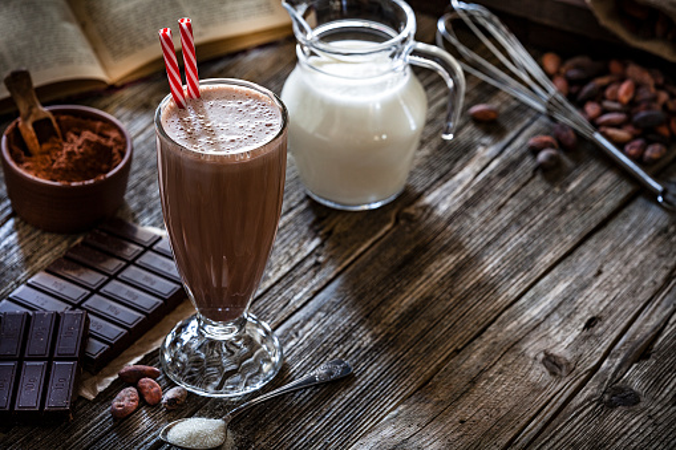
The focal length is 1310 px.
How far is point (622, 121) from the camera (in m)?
0.972
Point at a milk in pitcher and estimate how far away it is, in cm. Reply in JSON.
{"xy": [353, 126], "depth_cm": 84.8}
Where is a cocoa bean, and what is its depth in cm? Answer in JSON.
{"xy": [137, 373], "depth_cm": 77.9}
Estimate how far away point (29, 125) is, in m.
0.864
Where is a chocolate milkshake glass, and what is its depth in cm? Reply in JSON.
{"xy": [222, 228], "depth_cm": 72.8}
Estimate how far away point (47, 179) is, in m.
0.852
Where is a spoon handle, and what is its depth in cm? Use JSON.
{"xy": [300, 384], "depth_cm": 78.2}
